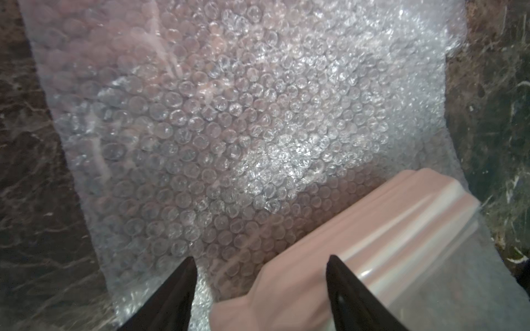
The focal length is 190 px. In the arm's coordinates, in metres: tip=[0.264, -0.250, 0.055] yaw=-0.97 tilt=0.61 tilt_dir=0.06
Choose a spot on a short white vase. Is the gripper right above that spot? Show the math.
Short white vase: at (373, 229)
Spot straight below the gripper: (241, 238)
Offset right in the picture ≈ 0.069 m
Offset up in the picture ≈ 0.012 m
Picture right, in the arm's axes = (cos(yaw), sin(yaw)) = (cos(-0.97), sin(-0.97)) = (0.565, -0.825)
Picture up, in the arm's axes = (-sin(yaw), cos(yaw)) = (0.825, 0.565)
Move = offset right · picture right + offset up · picture up = 0.069 · (0.565, -0.825) + 0.012 · (0.825, 0.565) = (0.049, -0.050) m
Goal = tip + move = (0.264, -0.250) + (0.049, -0.050) = (0.313, -0.300) m
Length of the move = √(0.049² + (-0.050)²) = 0.070 m
Lined up (within 0.02 m)? 0.070 ≥ 0.02, so no
